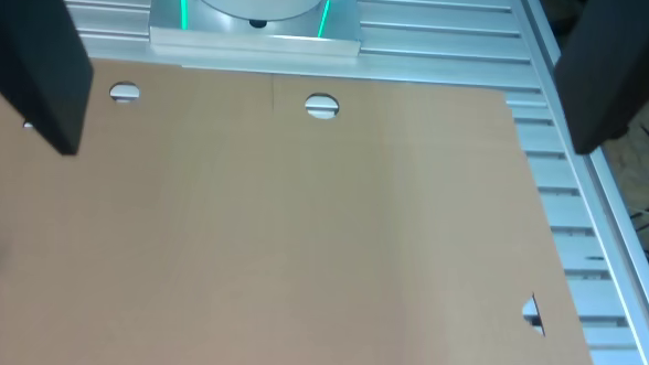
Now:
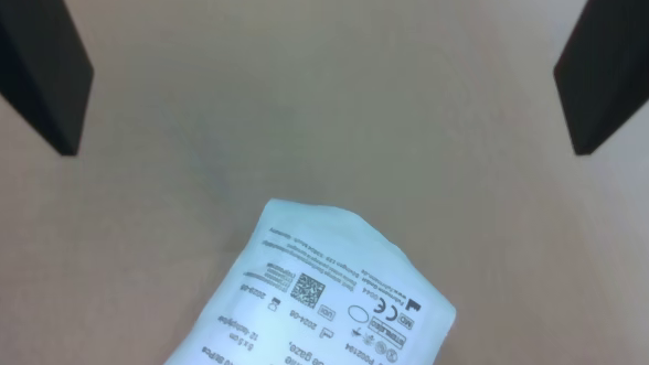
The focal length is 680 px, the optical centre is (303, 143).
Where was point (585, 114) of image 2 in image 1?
on the gripper
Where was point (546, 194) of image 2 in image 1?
out of view
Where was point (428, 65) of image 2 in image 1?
out of view
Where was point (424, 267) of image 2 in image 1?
out of view
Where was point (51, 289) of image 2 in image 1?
out of view
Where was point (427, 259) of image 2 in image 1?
out of view
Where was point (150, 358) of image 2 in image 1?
out of view
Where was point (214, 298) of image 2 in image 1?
out of view
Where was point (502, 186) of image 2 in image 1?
out of view
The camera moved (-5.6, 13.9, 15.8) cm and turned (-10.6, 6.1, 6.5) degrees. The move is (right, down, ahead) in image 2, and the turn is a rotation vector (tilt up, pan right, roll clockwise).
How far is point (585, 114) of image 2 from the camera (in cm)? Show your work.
In image 1: it moves with the camera, so can't triangulate
Depth by eye ≈ 11.1 cm
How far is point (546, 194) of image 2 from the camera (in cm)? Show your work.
In image 1: out of view, so can't triangulate
Depth by eye ≈ 27.8 cm
